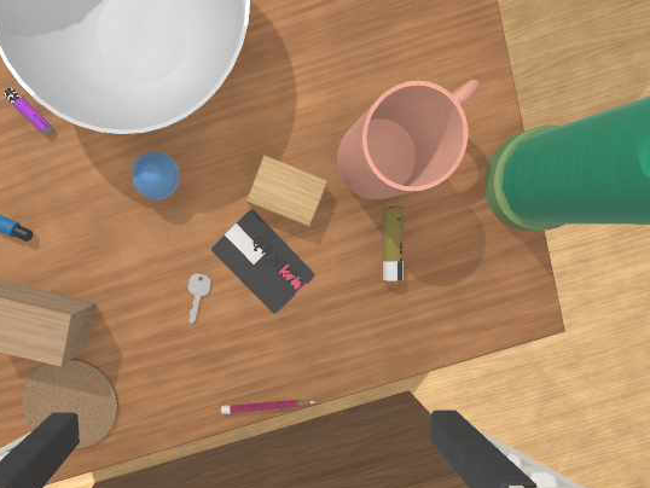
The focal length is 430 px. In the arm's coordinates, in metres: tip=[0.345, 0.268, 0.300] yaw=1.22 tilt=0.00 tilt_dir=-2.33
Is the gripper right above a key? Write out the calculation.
Key: at (198, 291)
Spot straight below the gripper: (256, 291)
Gap right in the image ≈ -0.054 m
Gap up in the image ≈ -0.001 m
Image right, in the arm's axes = (cos(yaw), sin(yaw)) = (cos(1.22), sin(1.22)) = (0.344, 0.939)
Image up, in the arm's axes = (-sin(yaw), cos(yaw)) = (-0.939, 0.344)
Move = gap right * image right + gap up * image up = -0.054 * (0.344, 0.939) + (-0.001) * (-0.939, 0.344) = (-0.018, -0.051) m
Target = tip + move = (0.345, 0.268) + (-0.018, -0.051) = (0.327, 0.217) m
Distance to move = sqrt((-0.018)^2 + (-0.051)^2) = 0.054 m
Lined up (within 0.02 m)? 0.054 >= 0.02, so no
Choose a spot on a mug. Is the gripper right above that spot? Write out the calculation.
Mug: at (406, 140)
Spot straight below the gripper: (256, 291)
Gap right in the image ≈ 0.132 m
Gap up in the image ≈ 0.136 m
Image right, in the arm's axes = (cos(yaw), sin(yaw)) = (cos(1.22), sin(1.22)) = (0.344, 0.939)
Image up, in the arm's axes = (-sin(yaw), cos(yaw)) = (-0.939, 0.344)
Move = gap right * image right + gap up * image up = 0.132 * (0.344, 0.939) + 0.136 * (-0.939, 0.344) = (-0.082, 0.171) m
Target = tip + move = (0.345, 0.268) + (-0.082, 0.171) = (0.263, 0.439) m
Distance to move = sqrt((-0.082)^2 + 0.171^2) = 0.190 m
Lined up (within 0.02 m)? 0.190 >= 0.02, so no
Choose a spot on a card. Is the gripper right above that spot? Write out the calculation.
Card: at (262, 261)
Spot straight below the gripper: (256, 291)
Gap right in the image ≈ 0.006 m
Gap up in the image ≈ 0.028 m
Image right, in the arm's axes = (cos(yaw), sin(yaw)) = (cos(1.22), sin(1.22)) = (0.344, 0.939)
Image up, in the arm's axes = (-sin(yaw), cos(yaw)) = (-0.939, 0.344)
Move = gap right * image right + gap up * image up = 0.006 * (0.344, 0.939) + 0.028 * (-0.939, 0.344) = (-0.024, 0.015) m
Target = tip + move = (0.345, 0.268) + (-0.024, 0.015) = (0.321, 0.283) m
Distance to move = sqrt((-0.024)^2 + 0.015^2) = 0.028 m
Lined up (within 0.02 m)? 0.028 >= 0.02, so no
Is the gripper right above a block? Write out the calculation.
Block: at (286, 191)
Spot straight below the gripper: (256, 291)
Gap right in the image ≈ 0.026 m
Gap up in the image ≈ 0.090 m
Image right, in the arm's axes = (cos(yaw), sin(yaw)) = (cos(1.22), sin(1.22)) = (0.344, 0.939)
Image up, in the arm's axes = (-sin(yaw), cos(yaw)) = (-0.939, 0.344)
Move = gap right * image right + gap up * image up = 0.026 * (0.344, 0.939) + 0.090 * (-0.939, 0.344) = (-0.076, 0.055) m
Target = tip + move = (0.345, 0.268) + (-0.076, 0.055) = (0.269, 0.323) m
Distance to move = sqrt((-0.076)^2 + 0.055^2) = 0.094 m
Lined up (within 0.02 m)? 0.094 >= 0.02, so no
